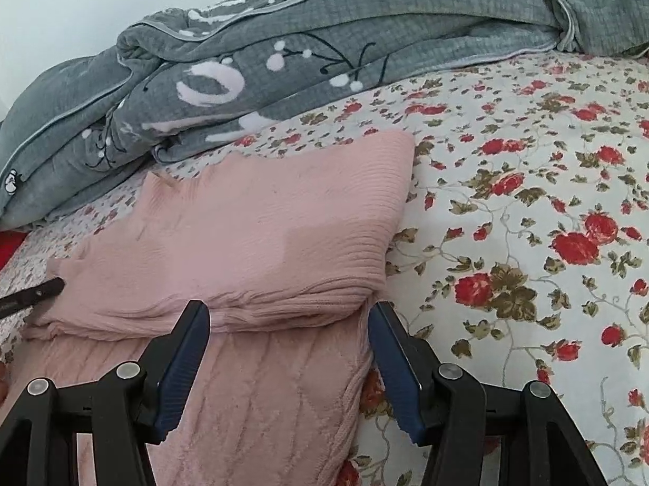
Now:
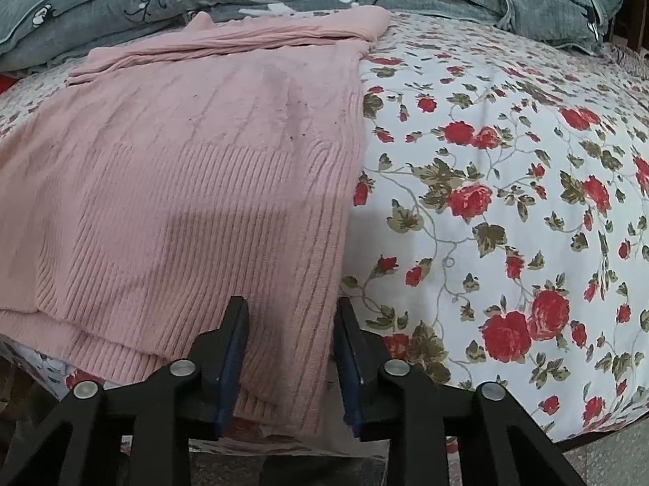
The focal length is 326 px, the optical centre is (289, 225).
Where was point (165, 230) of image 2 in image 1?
out of view
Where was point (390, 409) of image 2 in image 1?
on the gripper
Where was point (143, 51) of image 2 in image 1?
[64, 323]
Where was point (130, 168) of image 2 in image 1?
out of view
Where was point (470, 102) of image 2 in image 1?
out of view
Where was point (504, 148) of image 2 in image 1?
out of view
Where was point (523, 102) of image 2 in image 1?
out of view
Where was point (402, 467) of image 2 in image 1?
on the gripper
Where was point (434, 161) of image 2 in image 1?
out of view
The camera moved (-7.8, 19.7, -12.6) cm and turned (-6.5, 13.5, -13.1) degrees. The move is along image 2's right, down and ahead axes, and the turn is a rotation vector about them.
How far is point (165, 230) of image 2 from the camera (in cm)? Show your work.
In image 1: out of view, so can't triangulate
Depth ≈ 13.5 cm
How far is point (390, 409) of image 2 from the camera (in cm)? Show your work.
In image 1: it moves with the camera, so can't triangulate
Depth ≈ 6.7 cm
